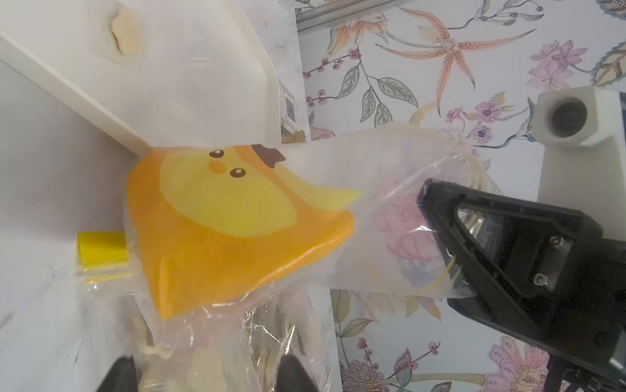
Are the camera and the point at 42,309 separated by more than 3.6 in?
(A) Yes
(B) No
A
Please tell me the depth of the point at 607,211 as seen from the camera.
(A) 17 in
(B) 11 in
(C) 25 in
B
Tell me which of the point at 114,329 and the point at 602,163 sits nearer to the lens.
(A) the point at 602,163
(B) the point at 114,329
B
